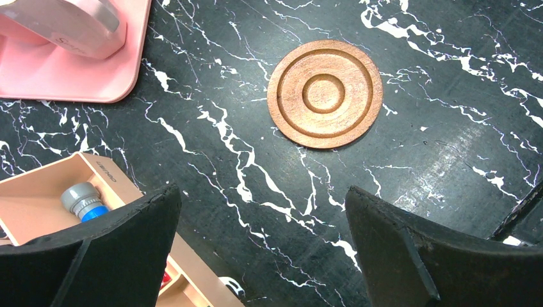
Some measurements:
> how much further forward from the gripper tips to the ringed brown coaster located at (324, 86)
Depth-wise, along the approach, the ringed brown coaster lies in front of the fingers by 14.4 cm.
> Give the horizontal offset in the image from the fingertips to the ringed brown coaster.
The TCP must translate sideways to align with the ringed brown coaster, by 6.0 cm right.
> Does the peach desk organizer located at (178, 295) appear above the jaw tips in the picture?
No.
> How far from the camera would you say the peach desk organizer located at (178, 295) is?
In camera coordinates, the peach desk organizer located at (178, 295) has a depth of 25.1 cm.
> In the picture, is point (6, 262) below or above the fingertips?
Point (6, 262) appears below the fingertips in the picture.
